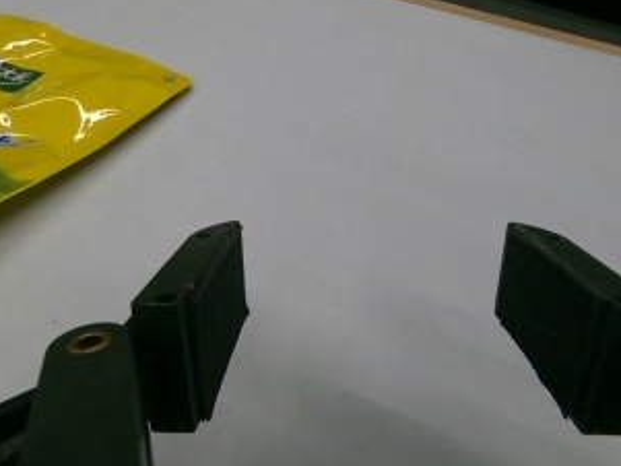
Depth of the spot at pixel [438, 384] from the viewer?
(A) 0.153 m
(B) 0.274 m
A
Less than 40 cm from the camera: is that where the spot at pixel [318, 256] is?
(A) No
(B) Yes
B
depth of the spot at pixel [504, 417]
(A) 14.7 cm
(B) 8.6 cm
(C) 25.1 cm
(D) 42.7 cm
A
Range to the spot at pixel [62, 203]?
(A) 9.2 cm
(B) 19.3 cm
B
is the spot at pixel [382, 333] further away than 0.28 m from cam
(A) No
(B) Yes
A
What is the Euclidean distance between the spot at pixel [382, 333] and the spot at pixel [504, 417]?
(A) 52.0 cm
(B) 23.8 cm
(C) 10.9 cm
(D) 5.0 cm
D
